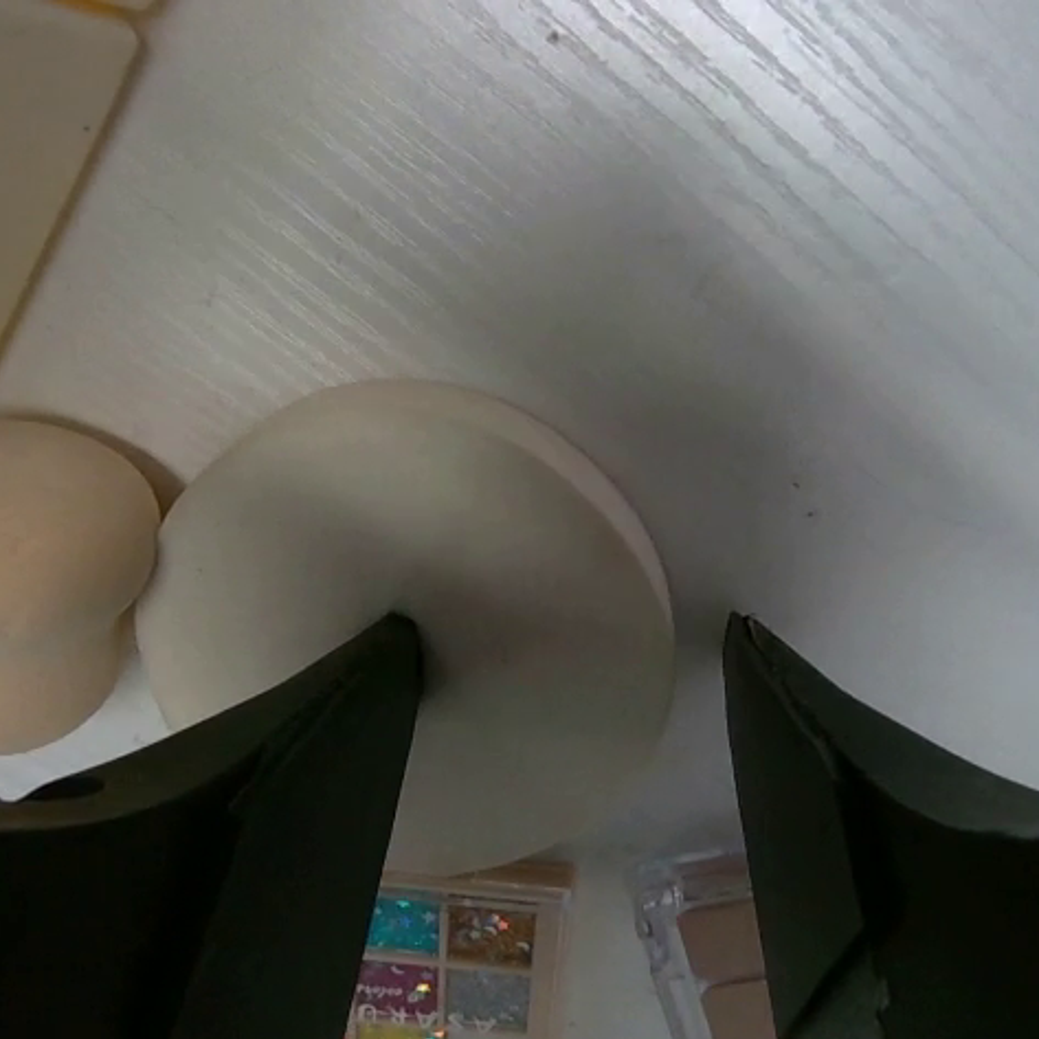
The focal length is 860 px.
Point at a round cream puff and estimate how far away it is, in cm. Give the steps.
Pixel: (431, 594)
Edge pixels: (199, 472), (646, 761)
Apparent span = √((646 − 199)² + (761 − 472)²) = 532 px
Real span ≈ 8.5 cm
Distance = focal length × real span / apparent span = 860 × 8.5 / 532 = 13.7 cm
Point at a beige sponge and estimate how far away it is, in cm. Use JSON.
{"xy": [14, 583], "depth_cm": 11.4}
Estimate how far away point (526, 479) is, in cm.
12.7
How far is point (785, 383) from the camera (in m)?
0.132
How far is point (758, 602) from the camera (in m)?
0.147
